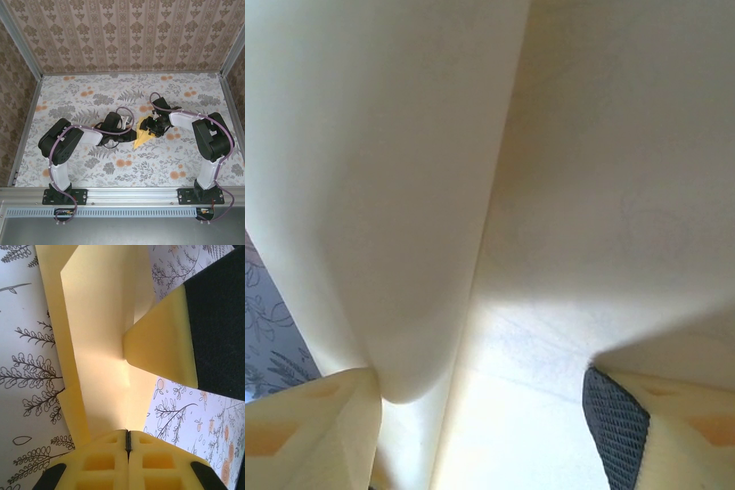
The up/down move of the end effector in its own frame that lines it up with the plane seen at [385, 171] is 1.7 in up.
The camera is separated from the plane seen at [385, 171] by 3.3 in.
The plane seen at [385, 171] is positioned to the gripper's left.
